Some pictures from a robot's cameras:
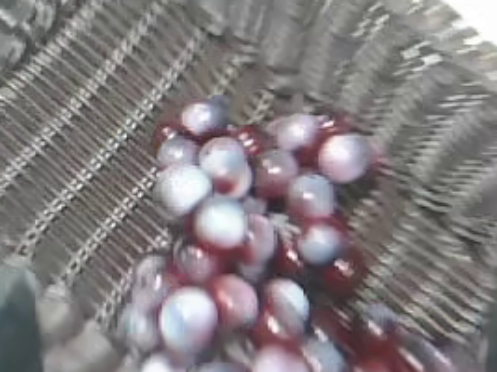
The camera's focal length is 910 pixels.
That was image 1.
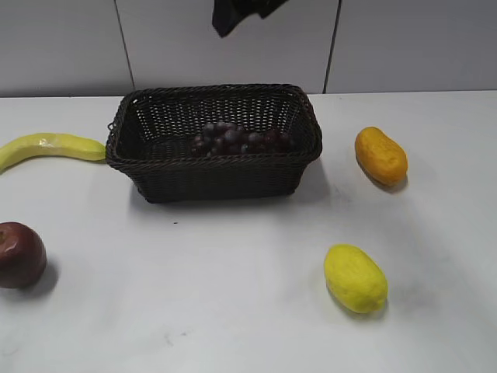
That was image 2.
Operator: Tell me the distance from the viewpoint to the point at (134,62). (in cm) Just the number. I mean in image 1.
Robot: 42.3
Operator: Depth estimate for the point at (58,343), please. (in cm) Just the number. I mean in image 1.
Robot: 36.0
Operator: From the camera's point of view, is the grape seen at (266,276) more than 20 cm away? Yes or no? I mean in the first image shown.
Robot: yes
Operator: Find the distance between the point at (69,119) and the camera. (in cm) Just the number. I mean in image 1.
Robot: 41.9
